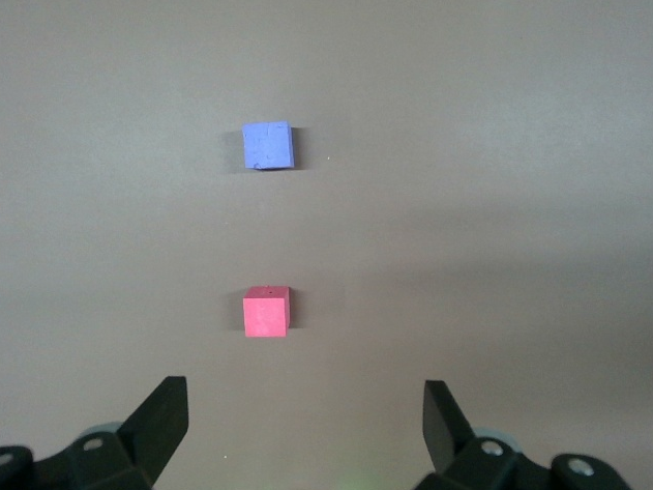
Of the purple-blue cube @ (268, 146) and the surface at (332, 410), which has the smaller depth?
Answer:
purple-blue cube @ (268, 146)
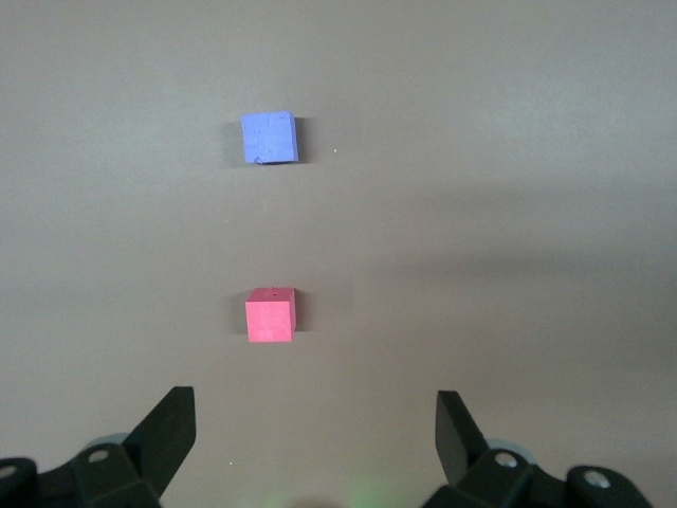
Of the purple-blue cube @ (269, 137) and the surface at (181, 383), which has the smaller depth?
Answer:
purple-blue cube @ (269, 137)
